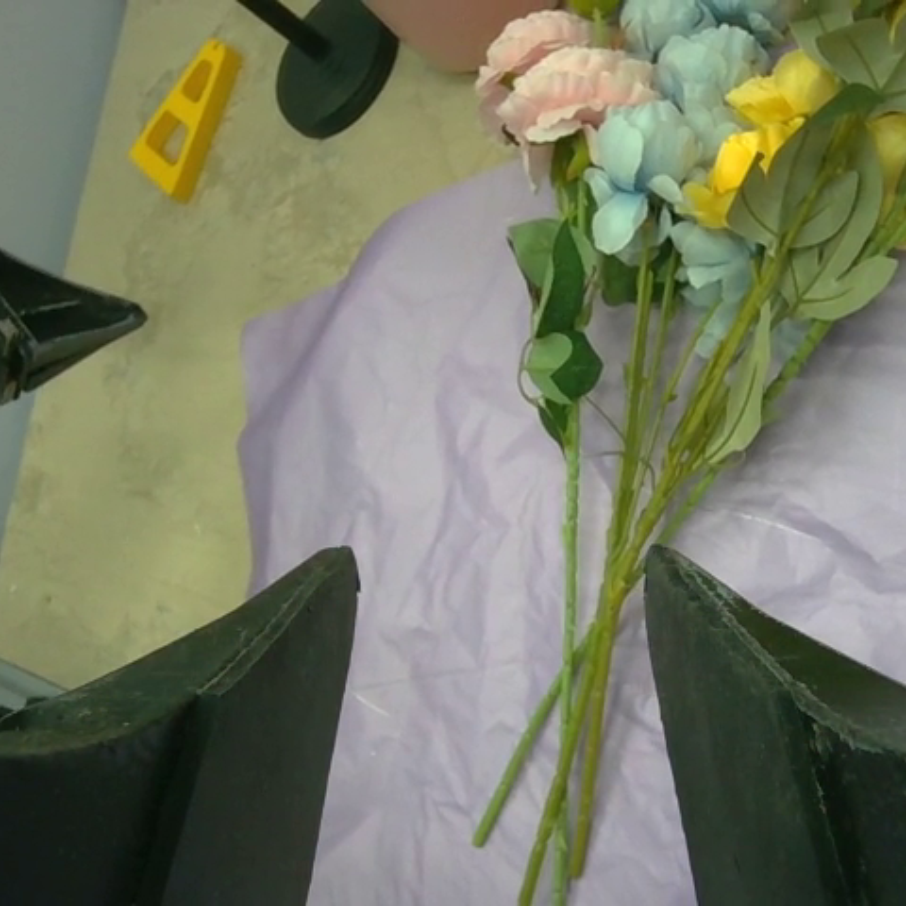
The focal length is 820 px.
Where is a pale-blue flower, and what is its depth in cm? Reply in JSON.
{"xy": [644, 146], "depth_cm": 33.1}
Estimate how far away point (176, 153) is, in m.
0.688
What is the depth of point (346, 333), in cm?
50.2
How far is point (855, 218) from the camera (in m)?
0.317
